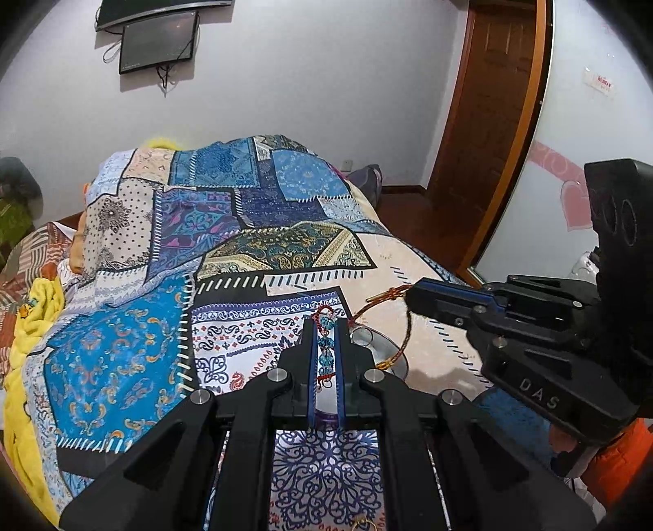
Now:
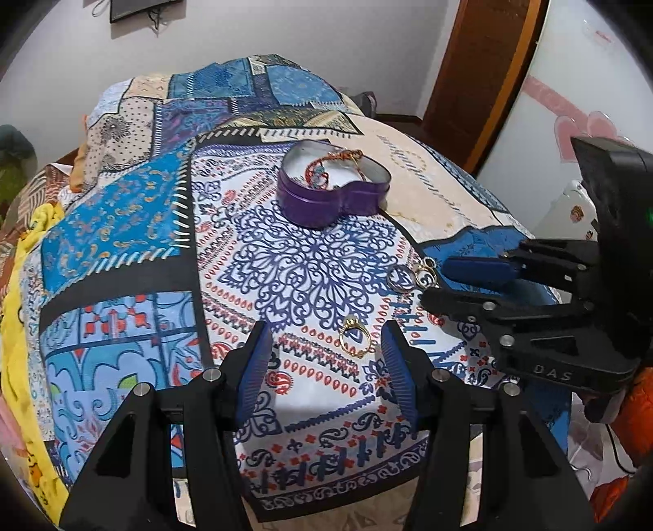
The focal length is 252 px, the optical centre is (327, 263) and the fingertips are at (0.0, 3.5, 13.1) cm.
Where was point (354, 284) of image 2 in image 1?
[365, 485]
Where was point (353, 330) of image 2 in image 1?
[363, 524]
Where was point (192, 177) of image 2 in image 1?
[195, 353]
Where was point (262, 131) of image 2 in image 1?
[267, 280]
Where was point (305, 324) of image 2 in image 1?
[321, 523]
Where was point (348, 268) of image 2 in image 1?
[359, 470]
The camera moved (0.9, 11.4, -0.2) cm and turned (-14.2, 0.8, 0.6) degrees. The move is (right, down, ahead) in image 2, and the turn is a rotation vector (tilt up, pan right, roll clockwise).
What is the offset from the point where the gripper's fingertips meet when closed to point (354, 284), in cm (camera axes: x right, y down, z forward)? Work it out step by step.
Match in image 1: (365, 485)
Lens distortion: too large to triangulate
Depth: about 17.0 cm
Right of the camera = (x - centre x) * depth / focal length = (354 - 327) * 17.0 / 252 = 1.8 cm
Down from the camera = (y - centre y) * depth / focal length = (284 - 263) * 17.0 / 252 = 1.4 cm
Offset = (right, down, depth) - fingertips = (1.8, 1.4, 17.0) - (0.0, 3.5, 13.1) = (1.8, -2.1, 3.9) cm
Between the fingers? no
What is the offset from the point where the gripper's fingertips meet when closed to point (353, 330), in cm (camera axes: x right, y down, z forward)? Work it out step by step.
Match in image 1: (363, 524)
Lens distortion: too large to triangulate
Depth: about 14.8 cm
Right of the camera = (x - centre x) * depth / focal length = (353 - 327) * 14.8 / 252 = 1.5 cm
Down from the camera = (y - centre y) * depth / focal length = (330 - 263) * 14.8 / 252 = 3.9 cm
Offset = (right, down, depth) - fingertips = (1.5, 3.9, 14.8) - (0.0, 3.5, 13.1) = (1.5, 0.4, 1.7) cm
Between the fingers? no
